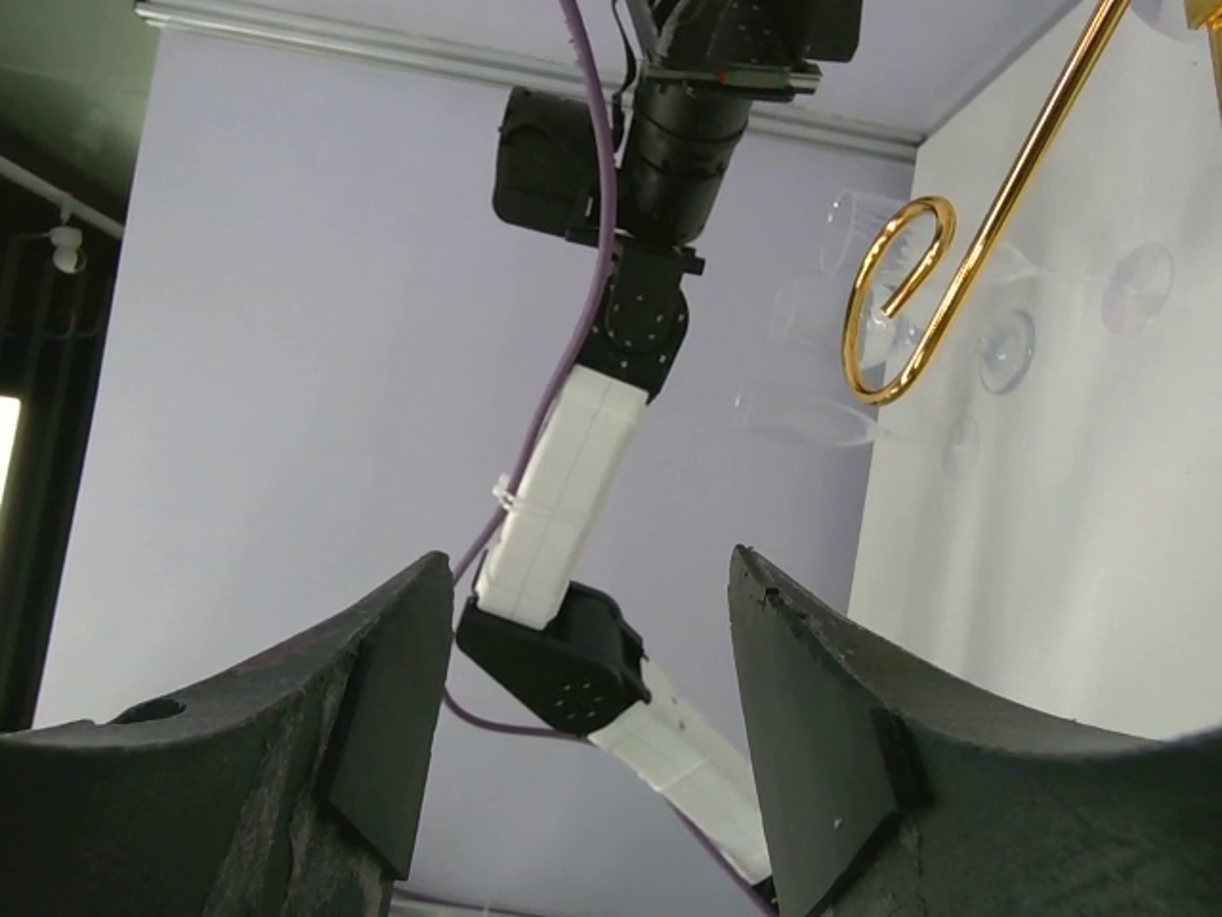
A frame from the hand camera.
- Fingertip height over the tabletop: 33.8 centimeters
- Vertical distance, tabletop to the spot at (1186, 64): 0.0 centimeters
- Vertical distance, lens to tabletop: 34.6 centimeters
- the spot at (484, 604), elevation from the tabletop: 38.6 centimeters
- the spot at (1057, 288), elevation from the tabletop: 0.0 centimeters
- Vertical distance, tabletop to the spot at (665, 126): 32.8 centimeters
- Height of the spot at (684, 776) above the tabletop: 23.0 centimeters
